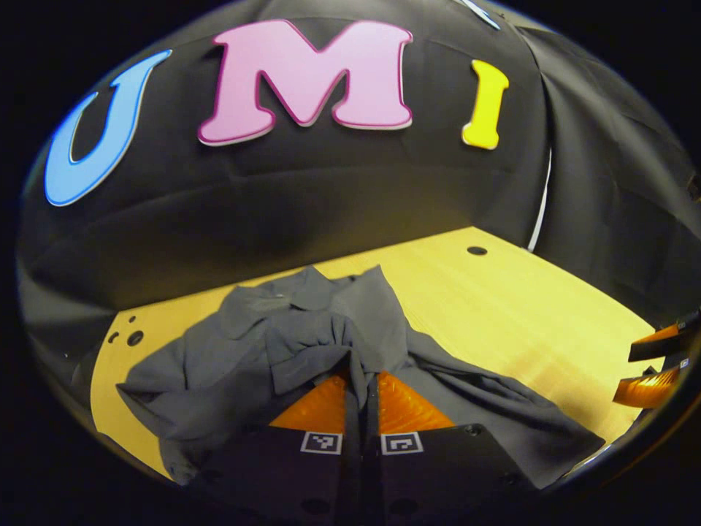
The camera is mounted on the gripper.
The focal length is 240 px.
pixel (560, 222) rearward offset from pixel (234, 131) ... 22cm
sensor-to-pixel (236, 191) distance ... 34cm
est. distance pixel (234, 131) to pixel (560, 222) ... 85cm
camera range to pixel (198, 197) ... 32cm
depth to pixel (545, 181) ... 48cm
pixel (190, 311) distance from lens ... 41cm
